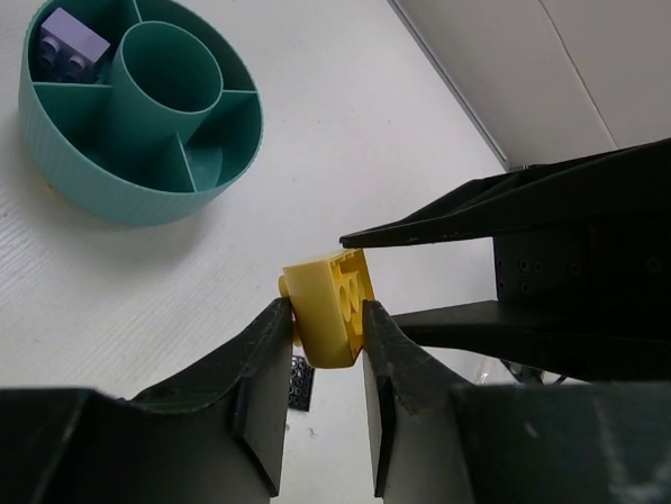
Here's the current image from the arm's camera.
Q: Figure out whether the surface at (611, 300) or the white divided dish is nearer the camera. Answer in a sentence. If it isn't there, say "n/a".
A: n/a
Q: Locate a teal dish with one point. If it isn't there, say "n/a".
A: (138, 204)
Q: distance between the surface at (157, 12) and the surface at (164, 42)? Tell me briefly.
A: Best guess: 4.7 cm.
